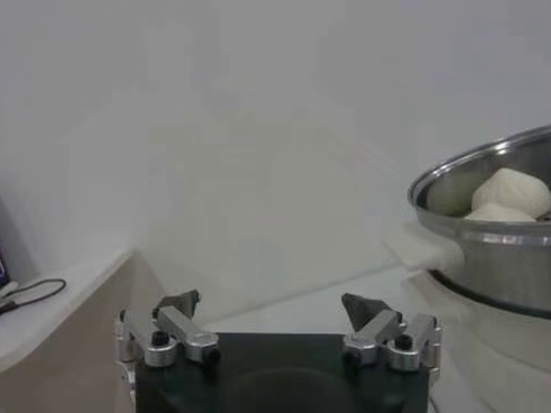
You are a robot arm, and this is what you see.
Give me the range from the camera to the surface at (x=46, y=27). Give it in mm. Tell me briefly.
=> Along the camera's viewing axis, the surface at (x=46, y=27) is 633 millimeters out.
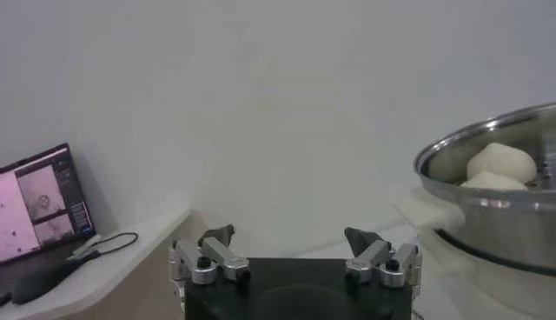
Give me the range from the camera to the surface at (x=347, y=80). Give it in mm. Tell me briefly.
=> Along the camera's viewing axis, the surface at (x=347, y=80) is 630 millimeters out.
